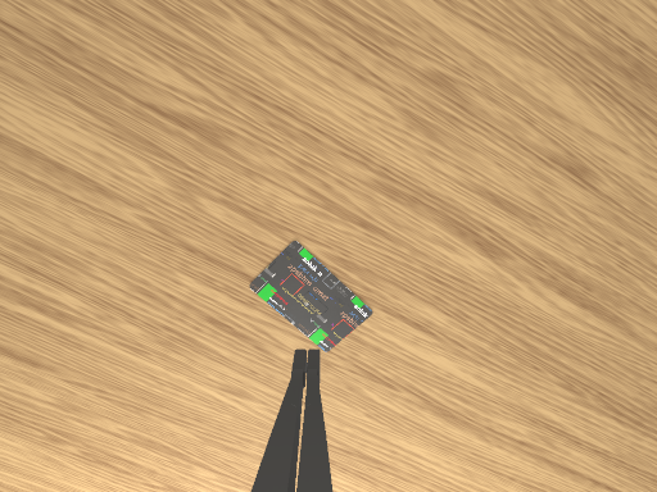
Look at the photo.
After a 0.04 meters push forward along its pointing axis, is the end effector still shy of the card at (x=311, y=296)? Yep.
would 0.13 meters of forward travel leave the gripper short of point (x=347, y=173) Nope.
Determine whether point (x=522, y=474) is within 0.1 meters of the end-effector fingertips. Nope.
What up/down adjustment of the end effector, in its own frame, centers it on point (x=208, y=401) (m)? It's 0.116 meters down.
